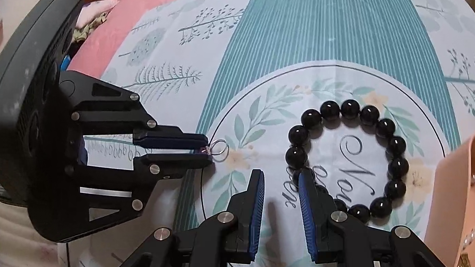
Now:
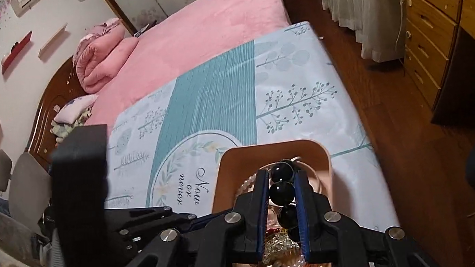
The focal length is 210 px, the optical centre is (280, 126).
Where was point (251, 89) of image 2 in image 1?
[421, 32]
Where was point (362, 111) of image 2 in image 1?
hidden
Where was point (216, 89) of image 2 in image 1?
[354, 7]
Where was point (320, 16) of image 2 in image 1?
out of view
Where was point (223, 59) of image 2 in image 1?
out of view
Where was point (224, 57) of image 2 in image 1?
out of view
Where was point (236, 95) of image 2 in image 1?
[400, 30]
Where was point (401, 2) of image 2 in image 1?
out of view
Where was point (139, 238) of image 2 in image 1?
moved
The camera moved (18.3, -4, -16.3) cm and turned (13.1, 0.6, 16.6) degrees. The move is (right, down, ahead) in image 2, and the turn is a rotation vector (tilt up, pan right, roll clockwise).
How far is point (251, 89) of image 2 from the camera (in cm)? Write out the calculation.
Same point in image 1: (421, 32)
Lens distortion: too large to triangulate
Estimated depth: about 37.4 cm
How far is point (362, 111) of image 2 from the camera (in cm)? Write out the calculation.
Same point in image 1: hidden, so can't triangulate
Estimated depth: about 103.1 cm
